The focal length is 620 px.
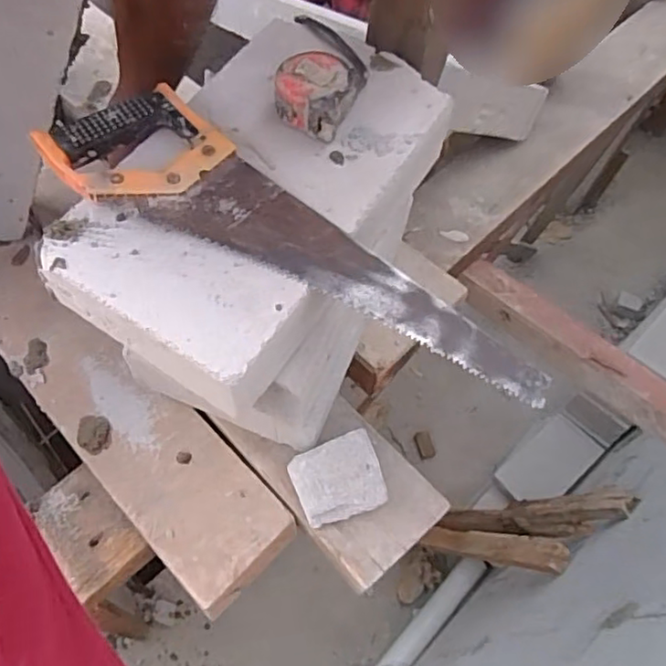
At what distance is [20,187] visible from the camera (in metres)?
0.56

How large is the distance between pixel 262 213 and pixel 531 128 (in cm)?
57.7

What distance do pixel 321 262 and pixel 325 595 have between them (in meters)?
2.25

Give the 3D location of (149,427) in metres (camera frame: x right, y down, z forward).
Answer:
(-0.193, 0.094, 0.617)

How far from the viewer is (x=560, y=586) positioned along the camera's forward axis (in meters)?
1.55

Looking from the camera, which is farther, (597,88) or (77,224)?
(597,88)

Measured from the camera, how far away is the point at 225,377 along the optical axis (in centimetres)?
40.4

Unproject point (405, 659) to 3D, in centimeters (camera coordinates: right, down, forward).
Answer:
(21.6, 108.8, 217.6)

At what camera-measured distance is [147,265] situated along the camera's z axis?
43.8 centimetres

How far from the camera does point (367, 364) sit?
2.175ft

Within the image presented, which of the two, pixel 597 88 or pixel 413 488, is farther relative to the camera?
pixel 597 88

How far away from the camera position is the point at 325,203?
1.556ft

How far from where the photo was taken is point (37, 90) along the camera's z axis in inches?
17.91

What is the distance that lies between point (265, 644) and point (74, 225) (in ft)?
7.29

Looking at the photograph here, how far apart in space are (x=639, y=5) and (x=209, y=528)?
43.20 inches

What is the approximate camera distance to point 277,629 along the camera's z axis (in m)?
2.35

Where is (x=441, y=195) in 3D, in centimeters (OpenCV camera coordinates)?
(14.3, -19.7, 88.3)

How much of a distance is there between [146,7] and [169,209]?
193 millimetres

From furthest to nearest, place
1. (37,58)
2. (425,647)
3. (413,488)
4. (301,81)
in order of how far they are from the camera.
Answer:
(425,647) > (413,488) > (301,81) > (37,58)

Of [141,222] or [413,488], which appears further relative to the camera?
[413,488]

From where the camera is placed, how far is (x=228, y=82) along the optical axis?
0.53m

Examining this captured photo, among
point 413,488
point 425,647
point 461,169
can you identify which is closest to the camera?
point 413,488

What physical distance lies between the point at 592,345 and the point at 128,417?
0.58 metres
